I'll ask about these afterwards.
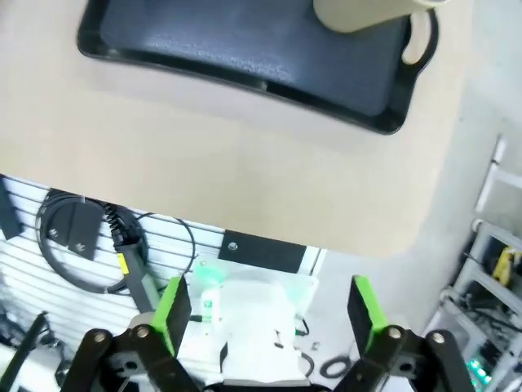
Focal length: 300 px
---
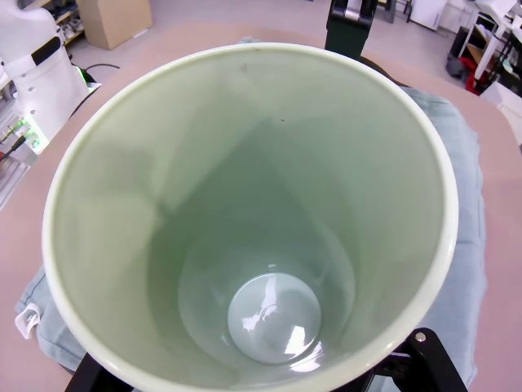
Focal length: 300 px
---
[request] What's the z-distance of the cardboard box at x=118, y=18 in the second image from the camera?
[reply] 74.4 inches
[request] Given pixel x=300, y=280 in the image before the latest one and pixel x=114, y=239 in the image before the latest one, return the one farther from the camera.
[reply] pixel x=300, y=280 in the image before the latest one
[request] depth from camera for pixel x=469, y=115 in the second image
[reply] 13.5 inches
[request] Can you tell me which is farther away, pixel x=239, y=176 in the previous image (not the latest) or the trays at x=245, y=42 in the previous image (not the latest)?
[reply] pixel x=239, y=176 in the previous image (not the latest)
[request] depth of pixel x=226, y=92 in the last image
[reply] 4.2 inches
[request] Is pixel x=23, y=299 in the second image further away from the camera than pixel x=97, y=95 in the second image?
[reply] no
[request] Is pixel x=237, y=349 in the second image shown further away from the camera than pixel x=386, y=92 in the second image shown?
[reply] yes
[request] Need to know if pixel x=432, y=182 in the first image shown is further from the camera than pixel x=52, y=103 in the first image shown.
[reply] yes
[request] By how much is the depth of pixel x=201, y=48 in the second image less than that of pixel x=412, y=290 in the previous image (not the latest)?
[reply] 49.6 inches
